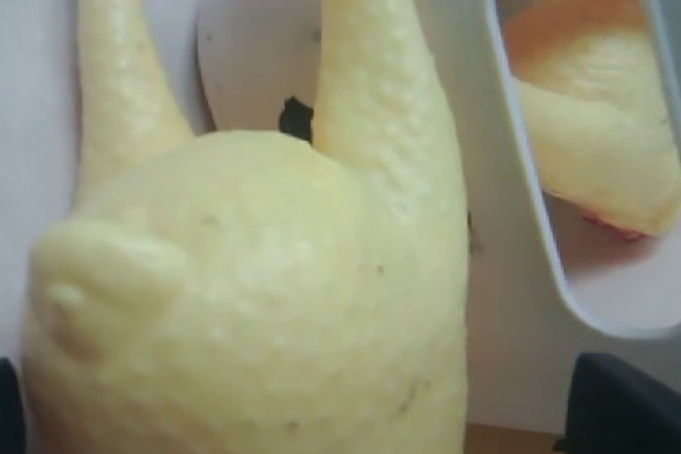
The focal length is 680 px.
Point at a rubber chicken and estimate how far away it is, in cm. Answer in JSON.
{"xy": [246, 378], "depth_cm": 9.8}
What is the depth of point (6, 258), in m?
0.149
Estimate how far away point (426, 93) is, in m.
0.134
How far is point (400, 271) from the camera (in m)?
0.116
